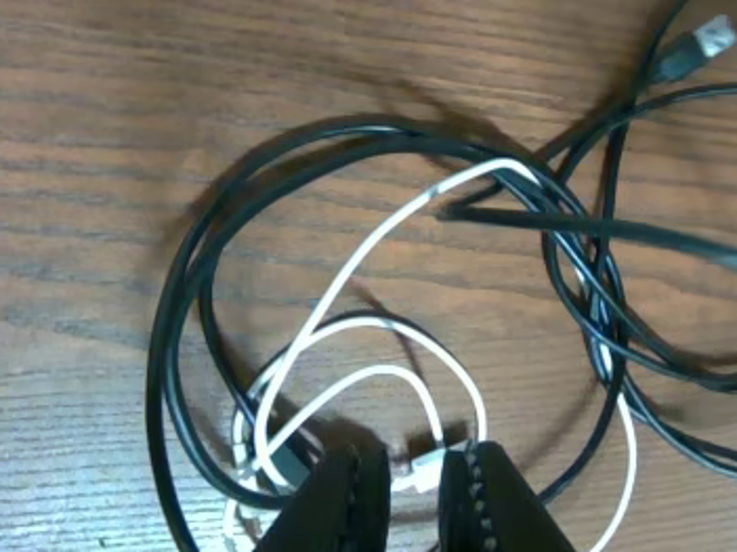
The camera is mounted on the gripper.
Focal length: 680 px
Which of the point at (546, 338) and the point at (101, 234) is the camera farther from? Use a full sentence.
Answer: Seen from the camera, of the point at (546, 338) and the point at (101, 234) the further one is the point at (546, 338).
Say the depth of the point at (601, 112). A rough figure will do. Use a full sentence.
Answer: The estimated depth of the point at (601, 112) from the camera is 27 centimeters.
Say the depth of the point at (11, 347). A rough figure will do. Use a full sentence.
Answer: The range from the camera to the point at (11, 347) is 22 centimeters.
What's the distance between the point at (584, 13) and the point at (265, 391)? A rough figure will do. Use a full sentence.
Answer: The real-world distance between the point at (584, 13) and the point at (265, 391) is approximately 19 centimeters.
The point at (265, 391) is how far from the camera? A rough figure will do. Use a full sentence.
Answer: In this image, the depth of the point at (265, 391) is roughly 25 centimeters.
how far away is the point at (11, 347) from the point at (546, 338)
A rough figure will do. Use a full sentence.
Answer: Going straight from the point at (546, 338) to the point at (11, 347) covers 19 centimeters.
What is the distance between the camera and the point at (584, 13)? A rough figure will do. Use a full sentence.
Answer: The camera is separated from the point at (584, 13) by 27 centimeters.
